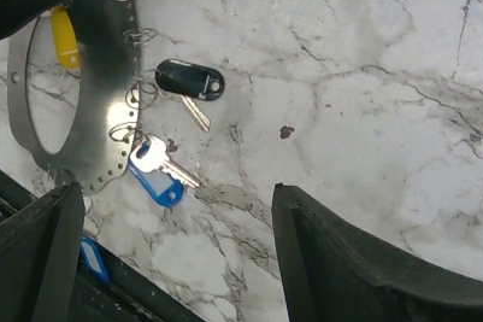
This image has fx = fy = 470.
sideways move needed to align with the yellow key at (65, 44)? left: 8.9 cm
Along the line the hand is pointing, how far ahead of the fingertips does the black key at (181, 77) lie? 15.4 cm
How much approach distance remains between the fingertips and the yellow key at (65, 44)? 19.7 cm
